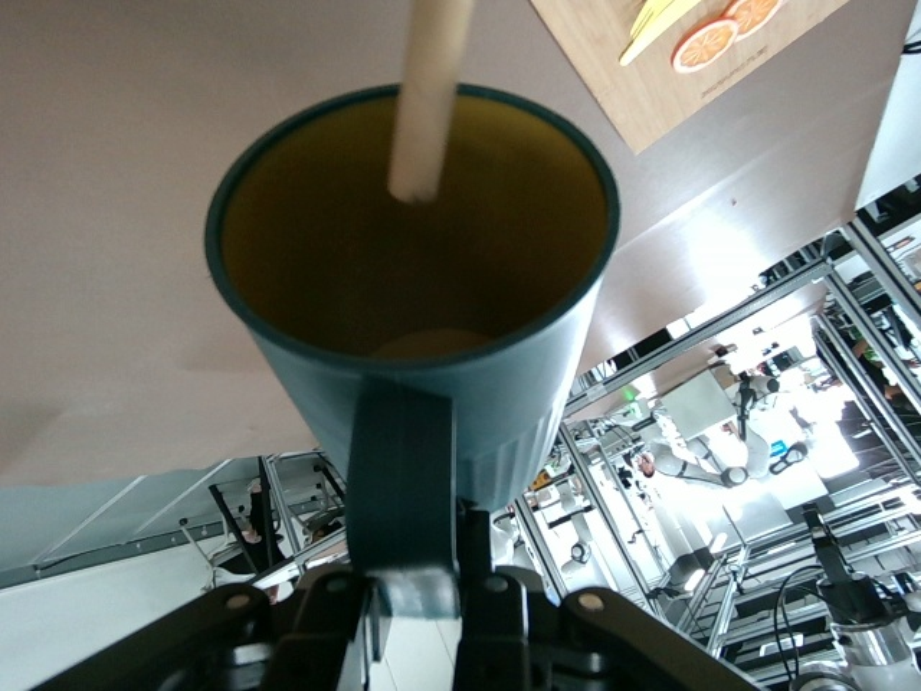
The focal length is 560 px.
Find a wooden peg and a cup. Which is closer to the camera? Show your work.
Wooden peg: pixel (430, 87), depth ≈ 11.4 cm
Cup: pixel (432, 389), depth ≈ 9.3 cm
Depths: 9.3 < 11.4
Closer: cup
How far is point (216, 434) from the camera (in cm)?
87.8
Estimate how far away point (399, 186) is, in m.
0.14
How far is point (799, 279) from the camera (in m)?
1.95
